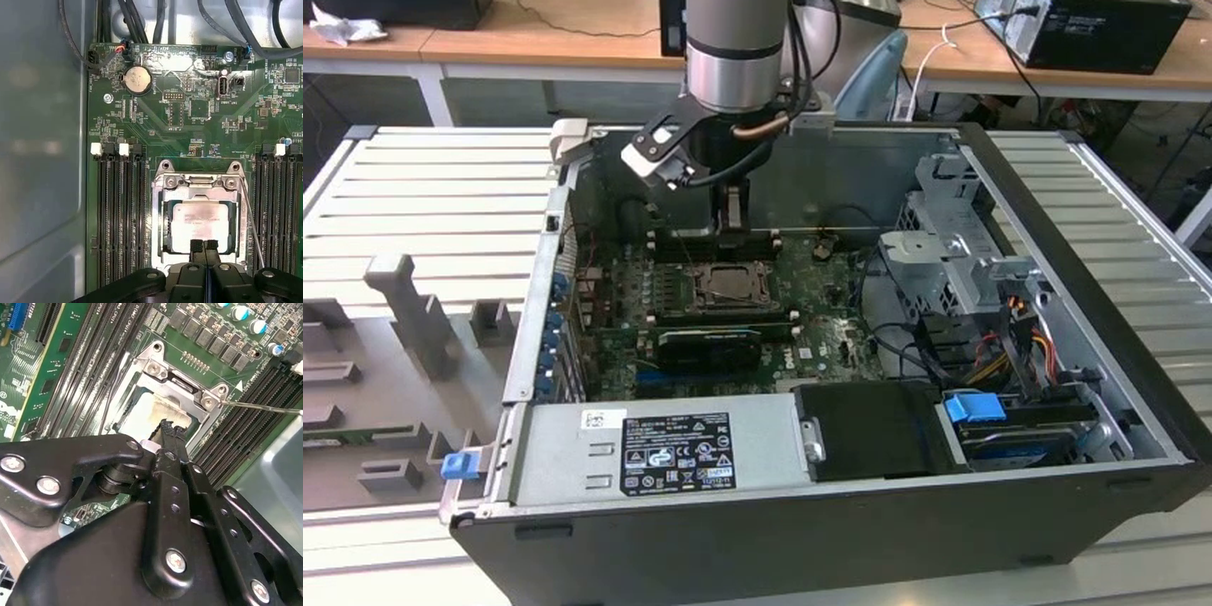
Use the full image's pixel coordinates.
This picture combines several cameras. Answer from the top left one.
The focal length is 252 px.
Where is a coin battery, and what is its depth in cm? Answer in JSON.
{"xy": [137, 81], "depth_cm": 19.1}
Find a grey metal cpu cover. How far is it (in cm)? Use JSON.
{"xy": [158, 214], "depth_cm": 19.8}
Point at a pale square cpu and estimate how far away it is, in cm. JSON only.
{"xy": [201, 221], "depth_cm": 19.2}
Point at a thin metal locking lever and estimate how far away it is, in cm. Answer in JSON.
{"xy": [252, 224], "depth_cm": 19.9}
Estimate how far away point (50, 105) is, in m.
0.148
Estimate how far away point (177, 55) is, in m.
0.198
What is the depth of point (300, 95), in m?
0.201
